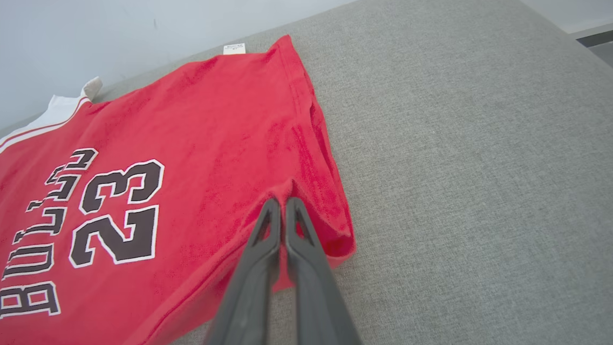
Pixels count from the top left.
Straight-line distance, the surface at (189, 188) to the surface at (96, 261): nine centimetres.
Between the surface at (24, 105) and the jersey at (235, 135), the greater distance from the camera belongs to the surface at (24, 105).
Of the surface at (96, 261) and the garment at (162, 147), nearest the camera position is the surface at (96, 261).
A string stretched from the surface at (80, 323) to the garment at (162, 147) would measure fifteen centimetres.
When the surface at (80, 323) and the surface at (509, 95) are compared by camera distance, the farther is the surface at (509, 95).
A string stretched from the jersey at (235, 135) to the surface at (509, 95) would measure twenty-three centimetres.
